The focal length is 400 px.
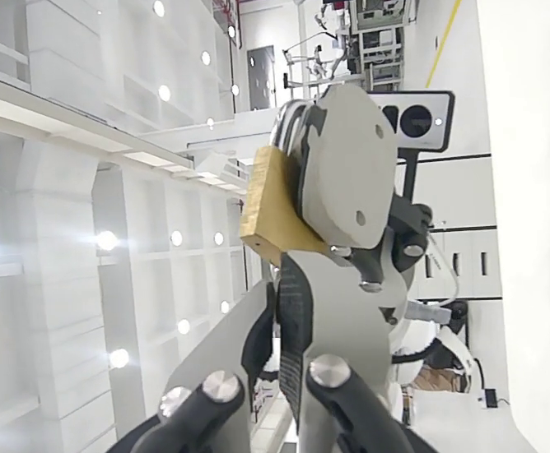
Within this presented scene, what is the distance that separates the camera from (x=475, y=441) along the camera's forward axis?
307.6 centimetres

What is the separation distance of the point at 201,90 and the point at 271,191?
24.462 feet

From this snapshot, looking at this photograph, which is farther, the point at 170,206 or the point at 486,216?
the point at 170,206

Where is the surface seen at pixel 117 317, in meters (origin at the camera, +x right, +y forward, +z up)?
(-1.989, 4.837, -1.156)

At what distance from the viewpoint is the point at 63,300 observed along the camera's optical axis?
3778mm

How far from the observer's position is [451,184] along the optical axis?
209.6 cm

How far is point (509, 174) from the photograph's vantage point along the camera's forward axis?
51.0cm

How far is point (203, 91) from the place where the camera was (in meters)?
7.20

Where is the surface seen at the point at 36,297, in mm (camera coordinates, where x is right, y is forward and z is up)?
(-2237, 3527, -652)

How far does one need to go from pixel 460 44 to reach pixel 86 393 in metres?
4.95

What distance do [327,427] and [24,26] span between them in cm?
500.6

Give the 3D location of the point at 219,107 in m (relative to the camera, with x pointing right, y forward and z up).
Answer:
(-0.990, 7.563, 2.182)

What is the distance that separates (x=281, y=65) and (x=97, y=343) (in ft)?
18.84

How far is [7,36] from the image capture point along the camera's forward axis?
387.3 centimetres

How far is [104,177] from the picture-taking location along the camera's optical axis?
15.912ft

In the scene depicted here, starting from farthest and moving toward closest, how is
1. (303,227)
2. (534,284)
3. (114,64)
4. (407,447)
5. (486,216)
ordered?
(114,64) > (486,216) > (534,284) > (303,227) > (407,447)

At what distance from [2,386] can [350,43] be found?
681.2 centimetres

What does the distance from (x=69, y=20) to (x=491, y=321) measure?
4921mm

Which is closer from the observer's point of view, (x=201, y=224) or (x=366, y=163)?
(x=366, y=163)

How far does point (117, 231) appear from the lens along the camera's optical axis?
4.97 m

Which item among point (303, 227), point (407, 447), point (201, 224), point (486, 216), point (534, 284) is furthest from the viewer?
point (201, 224)

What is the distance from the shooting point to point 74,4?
4.41m
